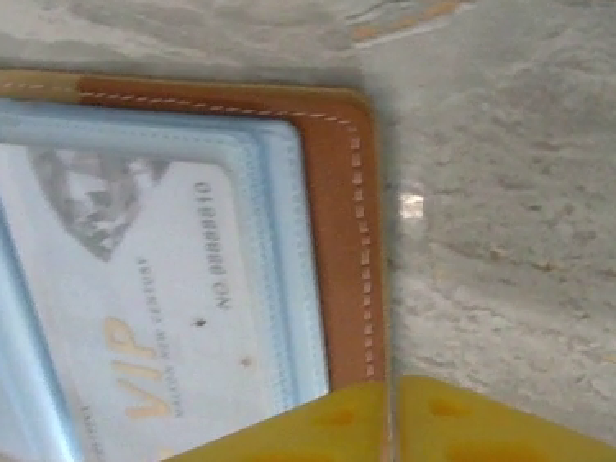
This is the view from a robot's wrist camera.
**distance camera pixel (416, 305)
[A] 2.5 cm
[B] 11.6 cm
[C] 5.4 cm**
B

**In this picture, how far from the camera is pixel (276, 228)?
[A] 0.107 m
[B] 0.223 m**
A

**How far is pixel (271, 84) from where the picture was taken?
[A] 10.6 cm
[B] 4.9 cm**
A

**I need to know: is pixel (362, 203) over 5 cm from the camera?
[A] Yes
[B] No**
A

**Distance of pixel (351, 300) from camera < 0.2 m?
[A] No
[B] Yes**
B

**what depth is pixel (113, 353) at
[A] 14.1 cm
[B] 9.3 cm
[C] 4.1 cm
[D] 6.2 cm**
A

